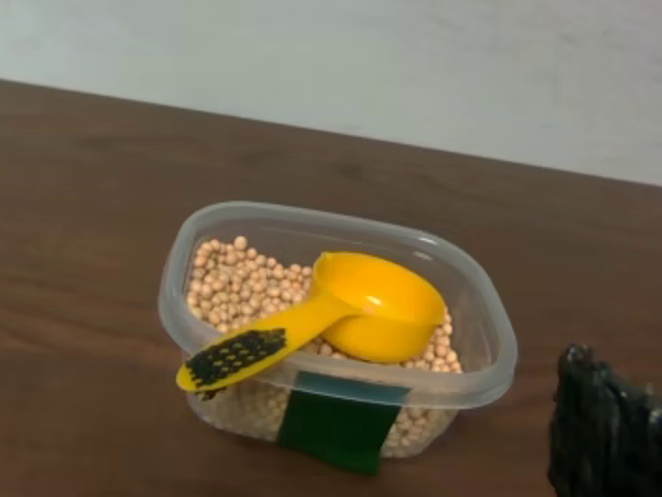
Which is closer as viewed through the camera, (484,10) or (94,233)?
(94,233)

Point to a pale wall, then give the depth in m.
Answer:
(392, 8), 0.571 m

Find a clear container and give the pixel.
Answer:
[477,368]

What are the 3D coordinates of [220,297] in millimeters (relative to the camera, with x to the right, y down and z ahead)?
(-53, 23, 287)

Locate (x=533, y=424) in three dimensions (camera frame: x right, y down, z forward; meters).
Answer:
(0.105, 0.093, 0.349)

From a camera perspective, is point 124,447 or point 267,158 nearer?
point 124,447

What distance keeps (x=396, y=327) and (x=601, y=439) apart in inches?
8.25

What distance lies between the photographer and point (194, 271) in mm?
291

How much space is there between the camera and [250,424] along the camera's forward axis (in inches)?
11.12

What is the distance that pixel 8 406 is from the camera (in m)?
0.271

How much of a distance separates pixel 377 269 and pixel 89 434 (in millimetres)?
160

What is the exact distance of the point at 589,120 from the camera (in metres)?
0.664

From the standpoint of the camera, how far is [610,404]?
0.086 m

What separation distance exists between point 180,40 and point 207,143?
110 millimetres

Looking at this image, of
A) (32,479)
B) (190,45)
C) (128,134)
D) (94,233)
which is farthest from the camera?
(190,45)

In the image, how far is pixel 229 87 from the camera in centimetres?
59.2

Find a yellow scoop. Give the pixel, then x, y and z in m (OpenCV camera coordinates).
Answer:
(364,306), at (0.014, 0.027, 0.293)

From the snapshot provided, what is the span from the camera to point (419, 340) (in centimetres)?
30.0

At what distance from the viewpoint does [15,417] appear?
0.268 meters

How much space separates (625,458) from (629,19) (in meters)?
0.631

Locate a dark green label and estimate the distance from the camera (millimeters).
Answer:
(340, 426), 278 millimeters
